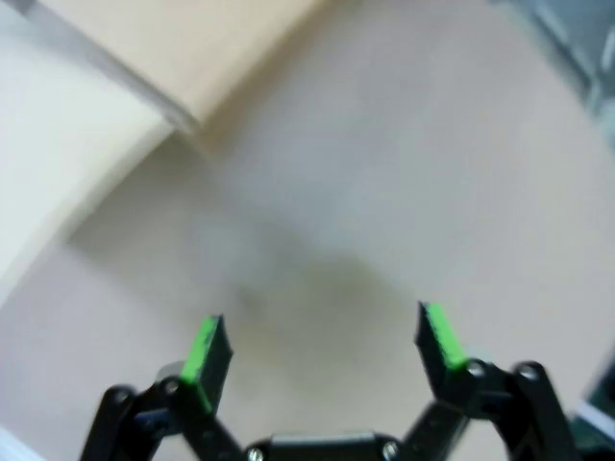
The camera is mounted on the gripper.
**What's the depth to the point at column 473, row 439? Give it in centimeters.**
about 27.0cm

**Please tell me the depth of the point at column 247, row 216 as seen from the camera. Give it in centimeters.**
about 22.0cm

**In this image, is the point at column 155, row 407 over 4.1cm away from the camera? True or false?**
true

**The point at column 155, row 407 to the point at column 220, row 86, how far? Give it in centimeters.**
about 10.3cm

**Now find how far the point at column 400, row 248 is from the point at column 156, row 235. Give it in centimeters.**
about 16.4cm

**If I'm looking through this camera, how far away is the point at column 554, row 54? Give it in centimeters.**
about 24.7cm

